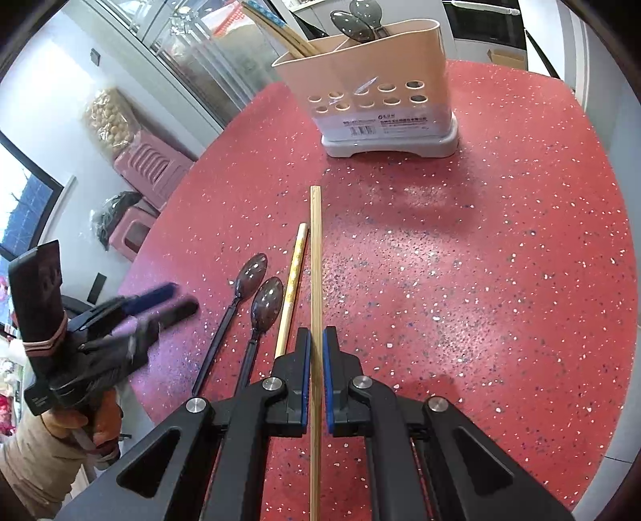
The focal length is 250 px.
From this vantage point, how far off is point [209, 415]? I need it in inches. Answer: approx. 2.4 in
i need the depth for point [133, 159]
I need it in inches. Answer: approx. 40.6 in
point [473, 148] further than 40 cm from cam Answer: no
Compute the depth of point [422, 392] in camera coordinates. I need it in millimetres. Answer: approx. 138 mm
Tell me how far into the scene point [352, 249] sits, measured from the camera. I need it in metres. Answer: approx. 0.208 m
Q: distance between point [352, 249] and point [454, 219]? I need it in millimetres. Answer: approx. 92 mm
